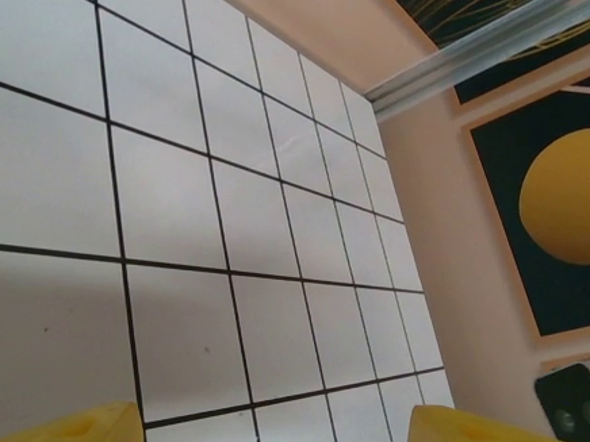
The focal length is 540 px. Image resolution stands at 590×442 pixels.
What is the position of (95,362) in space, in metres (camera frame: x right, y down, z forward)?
(-0.111, 0.079, 0.288)

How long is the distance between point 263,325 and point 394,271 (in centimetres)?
29.4

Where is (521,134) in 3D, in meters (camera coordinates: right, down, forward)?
(0.316, -0.121, 0.766)

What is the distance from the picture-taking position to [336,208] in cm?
60.2

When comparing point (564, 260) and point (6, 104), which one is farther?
point (564, 260)

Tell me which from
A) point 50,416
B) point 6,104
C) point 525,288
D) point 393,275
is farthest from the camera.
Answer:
point 525,288

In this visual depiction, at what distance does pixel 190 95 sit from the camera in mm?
449

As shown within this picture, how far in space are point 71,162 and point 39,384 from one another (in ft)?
0.44

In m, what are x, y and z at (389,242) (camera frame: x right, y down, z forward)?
(0.119, 0.028, 0.690)

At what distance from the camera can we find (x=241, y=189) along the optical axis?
0.46m

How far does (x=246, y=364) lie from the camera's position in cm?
39.0

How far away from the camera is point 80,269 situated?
30.2cm

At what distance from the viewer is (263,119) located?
21.06 inches

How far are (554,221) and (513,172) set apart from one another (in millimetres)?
87

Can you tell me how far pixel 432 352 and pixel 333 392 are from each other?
0.837 feet

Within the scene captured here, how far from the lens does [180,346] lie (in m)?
0.34

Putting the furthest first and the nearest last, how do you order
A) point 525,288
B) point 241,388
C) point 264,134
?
point 525,288 > point 264,134 > point 241,388

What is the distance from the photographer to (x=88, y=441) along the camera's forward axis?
0.241ft

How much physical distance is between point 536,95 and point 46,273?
2.307ft

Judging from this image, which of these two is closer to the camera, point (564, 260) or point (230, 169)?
point (230, 169)

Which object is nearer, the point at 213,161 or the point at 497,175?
the point at 213,161

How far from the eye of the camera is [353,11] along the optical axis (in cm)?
68.3

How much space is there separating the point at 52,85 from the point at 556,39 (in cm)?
68.9
